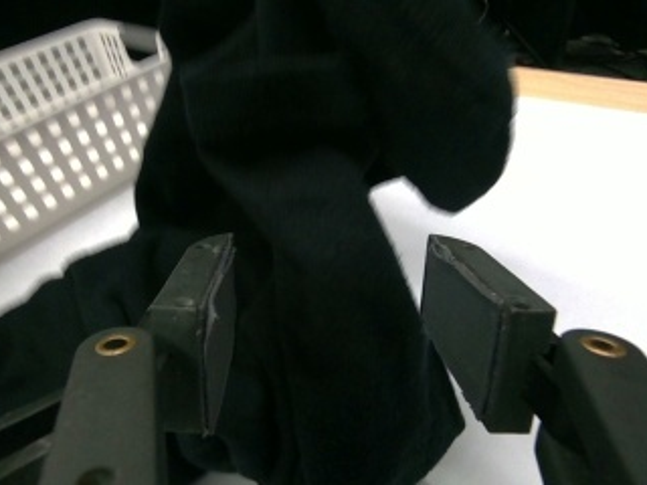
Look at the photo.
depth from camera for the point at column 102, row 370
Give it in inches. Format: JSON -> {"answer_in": 2.3}
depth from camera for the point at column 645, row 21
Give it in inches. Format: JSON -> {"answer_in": 65.4}
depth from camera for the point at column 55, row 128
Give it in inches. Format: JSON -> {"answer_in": 11.7}
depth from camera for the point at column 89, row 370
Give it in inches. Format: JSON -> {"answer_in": 2.3}
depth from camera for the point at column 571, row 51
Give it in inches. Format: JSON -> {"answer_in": 71.2}
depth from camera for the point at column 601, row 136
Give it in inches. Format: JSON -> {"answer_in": 12.2}
